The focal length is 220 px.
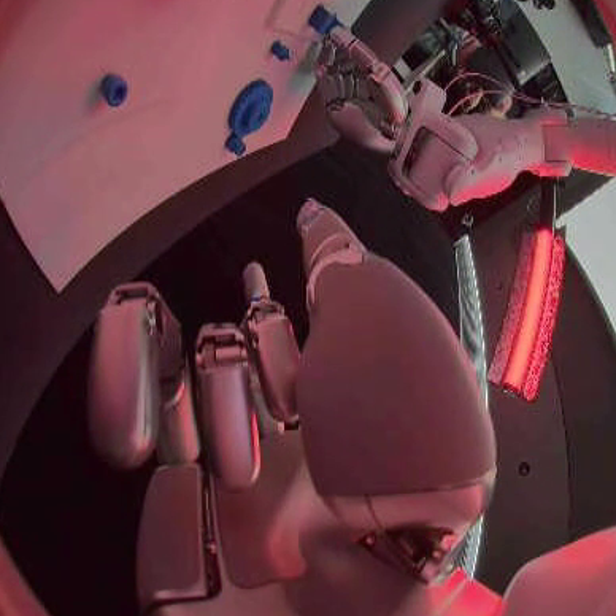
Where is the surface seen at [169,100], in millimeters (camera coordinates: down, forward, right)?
(-128, 117, -111)

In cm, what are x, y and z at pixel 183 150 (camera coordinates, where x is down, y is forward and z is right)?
(-12.6, 17.3, -12.7)

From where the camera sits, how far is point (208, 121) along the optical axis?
17.4cm

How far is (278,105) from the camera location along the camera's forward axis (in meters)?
0.253

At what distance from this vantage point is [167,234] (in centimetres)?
26.1

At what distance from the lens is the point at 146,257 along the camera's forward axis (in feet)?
0.810

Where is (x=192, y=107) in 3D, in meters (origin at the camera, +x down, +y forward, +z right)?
(-0.141, 0.143, -0.104)

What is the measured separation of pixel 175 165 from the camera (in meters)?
0.180

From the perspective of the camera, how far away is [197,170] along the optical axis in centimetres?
21.8

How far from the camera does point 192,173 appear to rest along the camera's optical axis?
21.5 cm

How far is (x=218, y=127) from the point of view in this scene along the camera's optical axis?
193 mm

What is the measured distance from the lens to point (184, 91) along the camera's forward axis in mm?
123
